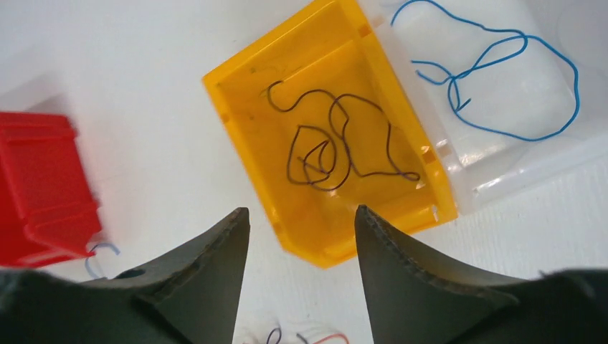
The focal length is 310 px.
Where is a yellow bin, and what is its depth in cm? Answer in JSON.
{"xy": [358, 160], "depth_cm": 27.6}
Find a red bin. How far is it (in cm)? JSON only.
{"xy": [49, 218], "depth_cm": 31.9}
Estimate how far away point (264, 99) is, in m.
0.285
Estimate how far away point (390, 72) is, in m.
0.187
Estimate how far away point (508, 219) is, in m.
0.255
